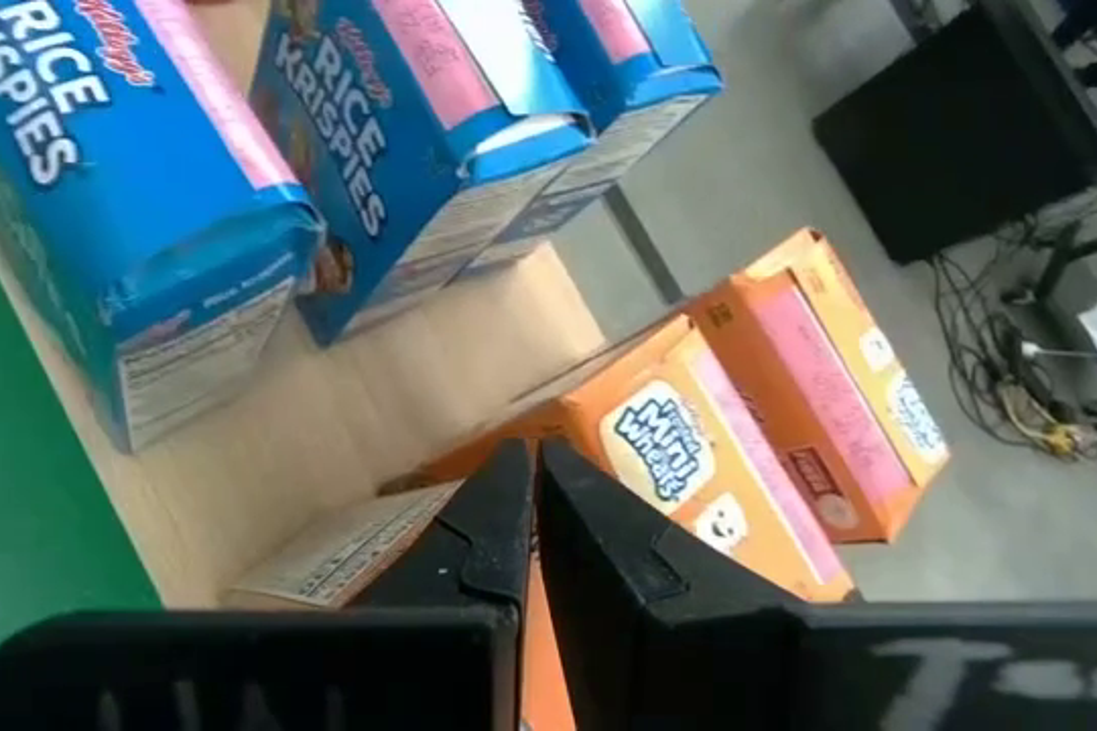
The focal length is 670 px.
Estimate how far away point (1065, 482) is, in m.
2.273
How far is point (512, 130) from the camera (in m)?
0.137
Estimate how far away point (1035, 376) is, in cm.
233.2
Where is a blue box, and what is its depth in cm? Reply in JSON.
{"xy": [632, 53], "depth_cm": 16.3}
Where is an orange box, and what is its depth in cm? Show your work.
Pixel: (785, 321)
Opposite edges: (751, 267), (909, 515)
Size in pixels = √((909 - 751)² + (515 - 267)²) = 294 px
True size ≈ 7.1 cm
Distance = focal length · true size / size in pixels = 670 · 7.1 / 294 = 16.2 cm
